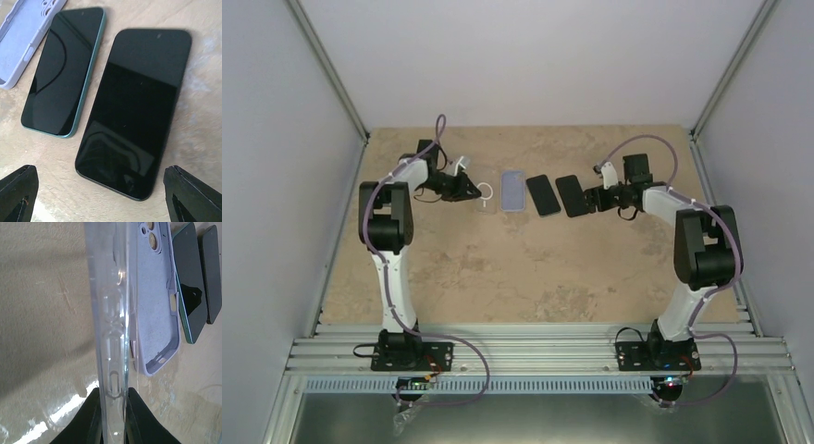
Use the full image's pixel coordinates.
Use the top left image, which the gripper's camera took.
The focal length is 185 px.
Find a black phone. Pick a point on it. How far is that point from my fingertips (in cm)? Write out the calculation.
Where the fingertips would meet: pixel (100, 176), depth ≈ 9.6 cm
Black phone: pixel (137, 113), depth ≈ 15.5 cm
Ahead = object depth - fingertip depth = 15.5 - 9.6 = 5.9 cm
Right of the fingertips ≈ 3.1 cm
Down from the fingertips ≈ -3.2 cm
Distance = √(ahead² + right² + down²) = √(5.9² + 3.1² + (-3.2)²) = 7.4 cm
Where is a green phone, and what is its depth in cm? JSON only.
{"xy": [64, 71], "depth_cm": 19.6}
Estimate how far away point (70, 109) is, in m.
0.18
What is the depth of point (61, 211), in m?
0.17
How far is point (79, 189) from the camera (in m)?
0.17
